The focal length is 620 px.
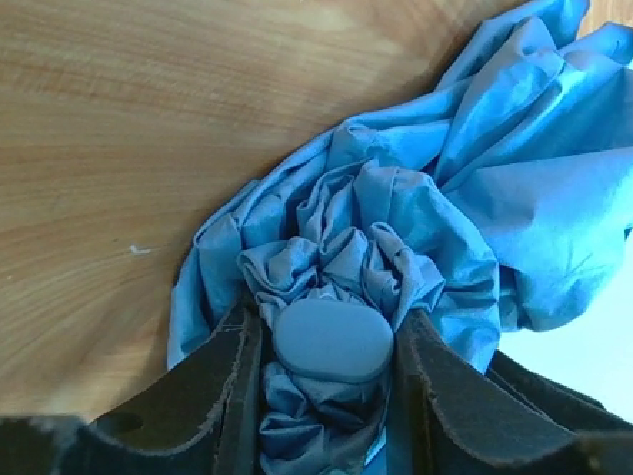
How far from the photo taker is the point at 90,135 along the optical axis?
0.092m

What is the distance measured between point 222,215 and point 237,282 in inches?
0.58

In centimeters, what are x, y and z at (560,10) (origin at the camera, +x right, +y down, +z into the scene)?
(8.1, -7.5, 19.9)

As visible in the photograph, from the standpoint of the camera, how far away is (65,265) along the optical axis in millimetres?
107

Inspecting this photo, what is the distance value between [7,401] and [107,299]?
0.086 feet

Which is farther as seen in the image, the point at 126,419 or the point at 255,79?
the point at 255,79

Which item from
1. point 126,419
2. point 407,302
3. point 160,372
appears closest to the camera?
point 126,419

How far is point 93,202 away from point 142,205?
0.012 metres

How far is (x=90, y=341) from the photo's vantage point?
130 millimetres

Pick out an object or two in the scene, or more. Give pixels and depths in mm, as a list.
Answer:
- bunched fabric [520,178]: 158 mm

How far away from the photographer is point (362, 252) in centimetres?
13.1

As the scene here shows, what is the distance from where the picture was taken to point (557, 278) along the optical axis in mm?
161

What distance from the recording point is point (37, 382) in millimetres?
124

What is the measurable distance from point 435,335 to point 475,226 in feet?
0.135

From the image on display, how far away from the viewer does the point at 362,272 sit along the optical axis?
0.430ft

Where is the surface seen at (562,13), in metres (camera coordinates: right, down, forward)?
(0.082, -0.074, 0.200)

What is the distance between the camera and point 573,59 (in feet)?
0.572

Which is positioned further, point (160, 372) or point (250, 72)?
point (160, 372)
